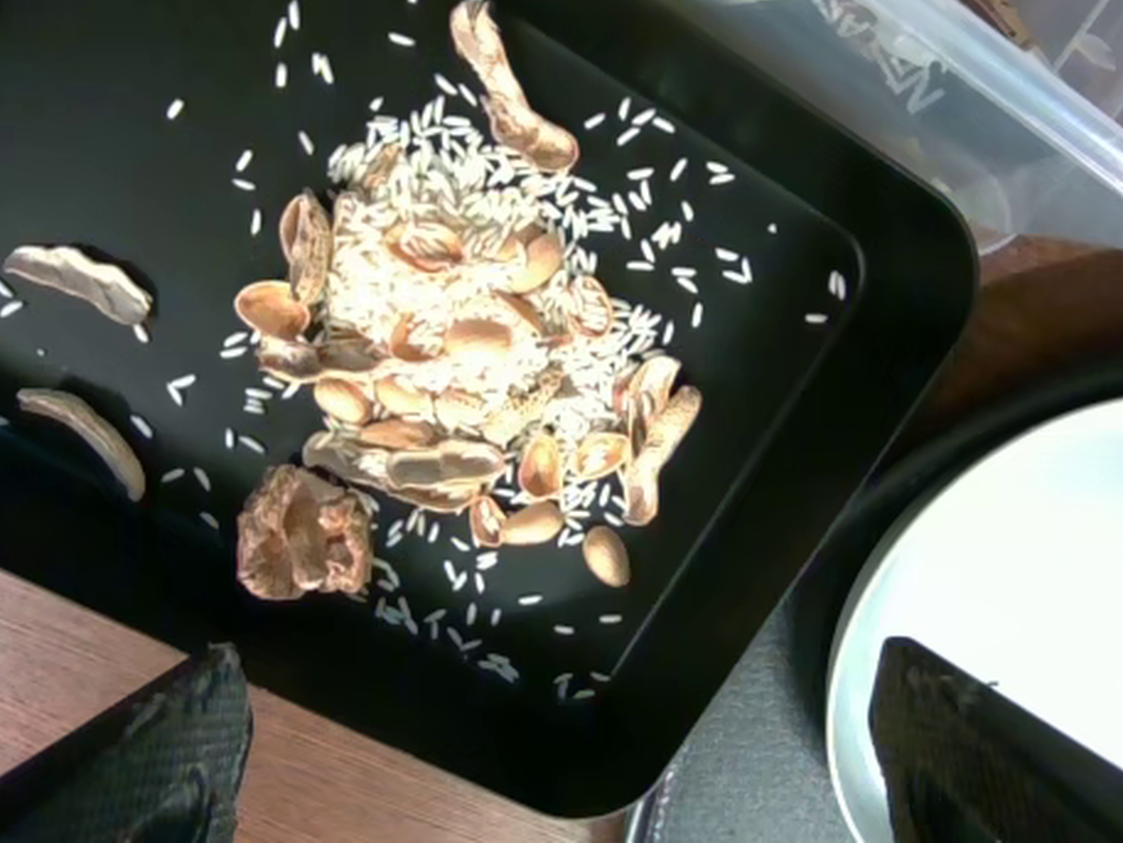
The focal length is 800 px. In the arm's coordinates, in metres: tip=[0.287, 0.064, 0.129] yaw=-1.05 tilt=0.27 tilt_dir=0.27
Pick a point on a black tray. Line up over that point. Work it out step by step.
Black tray: pixel (15, 151)
Where the gripper would land: (531, 433)
Gap right in the image: about -0.131 m
Gap up in the image: about 0.075 m
Image right, in the arm's axes = (cos(yaw), sin(yaw)) = (cos(-1.05), sin(-1.05)) = (0.498, -0.867)
Image up, in the arm's axes = (-sin(yaw), cos(yaw)) = (0.867, 0.498)
Move = gap right * image right + gap up * image up = -0.131 * (0.498, -0.867) + 0.075 * (0.867, 0.498) = (0.000, 0.151) m
New position = tip + move = (0.287, 0.064) + (0.000, 0.151) = (0.287, 0.215) m
Distance to move = sqrt(0.000^2 + 0.151^2) = 0.151 m
Lined up already (within 0.02 m)? 0.151 >= 0.02, so no
